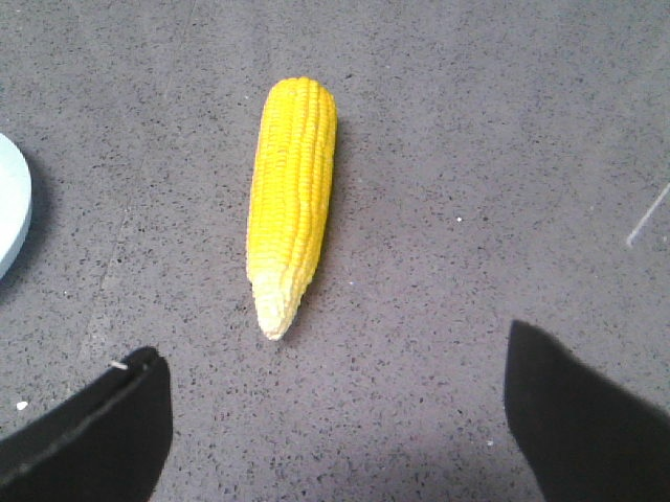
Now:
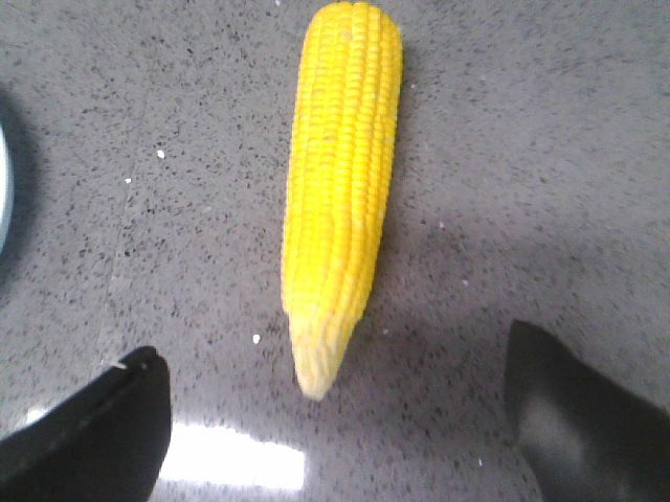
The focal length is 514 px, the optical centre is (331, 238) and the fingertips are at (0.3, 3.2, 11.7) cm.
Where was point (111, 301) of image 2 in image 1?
[103, 295]
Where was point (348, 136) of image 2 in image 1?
[296, 150]
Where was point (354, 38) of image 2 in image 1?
[299, 95]
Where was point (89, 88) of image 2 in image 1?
[99, 152]
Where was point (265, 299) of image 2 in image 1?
[233, 287]
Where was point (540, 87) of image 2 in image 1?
[442, 141]
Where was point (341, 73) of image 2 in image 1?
[290, 114]
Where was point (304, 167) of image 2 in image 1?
[263, 172]
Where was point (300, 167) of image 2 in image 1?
[260, 174]
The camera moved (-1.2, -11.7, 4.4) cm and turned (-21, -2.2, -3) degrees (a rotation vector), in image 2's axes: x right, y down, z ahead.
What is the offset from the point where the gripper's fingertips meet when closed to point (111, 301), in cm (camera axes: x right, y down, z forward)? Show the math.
Same point in image 1: (103, 295)
Lens distortion: small
With the camera's turn undone = (103, 295) rotated by (21, 2.2, 3) degrees = (122, 92)
Shift in y = 92 - 301 = -209 px
Pixels from centre = 92 - 238 = -146 px
Depth = (focal length * move down - pixels from centre * move ahead) / shift = (514 * (-11.7) - (-146) * 4.4) / (-209) = (-6013.8 - (-642.4)) / (-209) = -5371.4 / (-209) = 25.7 cm
Right of the camera = (x - centre x) * depth / focal length = (111 - 331) * 25.7 / 514 = -11.0 cm
Down from the camera = (y - centre y) * depth / focal length = (301 - 238) * 25.7 / 514 = 3.1 cm
Offset = (right, down, depth) - fingertips = (-11.0, 3.1, 25.7) - (0.3, 3.2, 11.7) = (-11.3, -0.1, 14.0) cm
Between the fingers? no
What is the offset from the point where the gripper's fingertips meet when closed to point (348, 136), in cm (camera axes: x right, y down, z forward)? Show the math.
Same point in image 1: (296, 150)
Lens distortion: small
With the camera's turn undone = (296, 150) rotated by (21, 2.2, 3) degrees = (323, -68)
Shift in y = -68 - 136 = -204 px
Pixels from centre = -68 - 238 = -306 px
Depth = (focal length * move down - pixels from centre * move ahead) / shift = (514 * (-11.7) - (-306) * 4.4) / (-204) = (-6013.8 - (-1346.4)) / (-204) = -4667.4 / (-204) = 22.9 cm
Right of the camera = (x - centre x) * depth / focal length = (348 - 331) * 22.9 / 514 = 0.8 cm
Down from the camera = (y - centre y) * depth / focal length = (136 - 238) * 22.9 / 514 = -4.5 cm
Offset = (right, down, depth) - fingertips = (0.8, -4.5, 22.9) - (0.3, 3.2, 11.7) = (0.5, -7.7, 11.2) cm
Between the fingers? no
